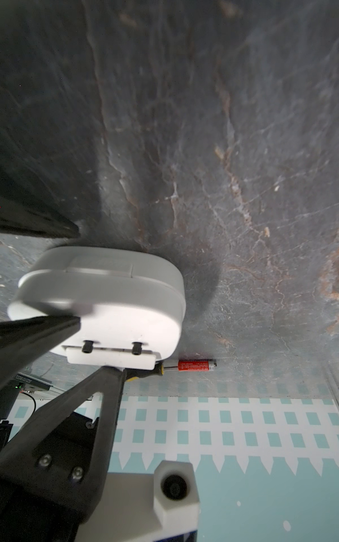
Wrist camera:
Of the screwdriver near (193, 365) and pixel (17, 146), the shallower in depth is pixel (17, 146).
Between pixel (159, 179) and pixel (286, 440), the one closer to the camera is pixel (159, 179).
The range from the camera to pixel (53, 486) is 4.9 inches.
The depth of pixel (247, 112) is 2.6 inches.
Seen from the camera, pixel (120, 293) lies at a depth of 3.8 inches.
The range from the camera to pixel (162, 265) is 4.5 inches.
